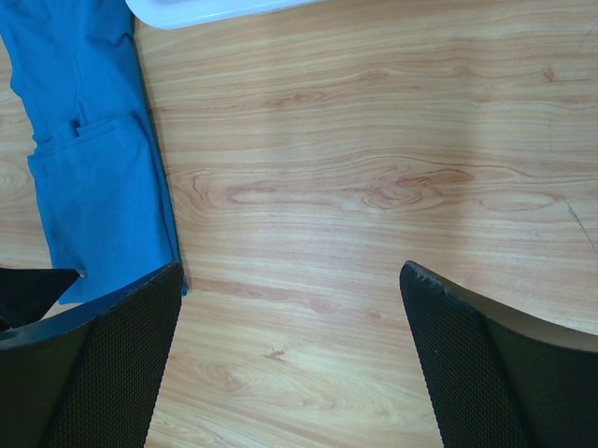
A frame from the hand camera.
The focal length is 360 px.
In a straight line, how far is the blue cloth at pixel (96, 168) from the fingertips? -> Approx. 12.5 inches.
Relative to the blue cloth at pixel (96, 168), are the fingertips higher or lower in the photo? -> Lower.
